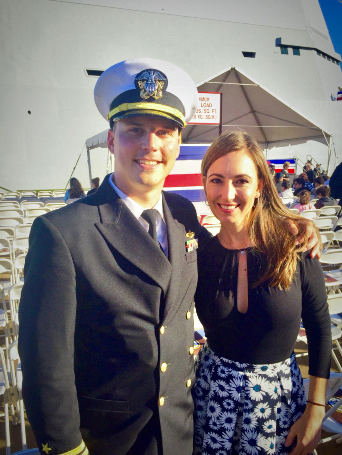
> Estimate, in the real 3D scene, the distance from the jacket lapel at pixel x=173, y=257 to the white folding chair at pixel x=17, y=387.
1178 mm
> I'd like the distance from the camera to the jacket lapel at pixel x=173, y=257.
1053 mm
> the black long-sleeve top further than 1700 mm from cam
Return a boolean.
False
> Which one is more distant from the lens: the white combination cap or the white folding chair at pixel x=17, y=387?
The white folding chair
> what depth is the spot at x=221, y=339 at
1183 mm
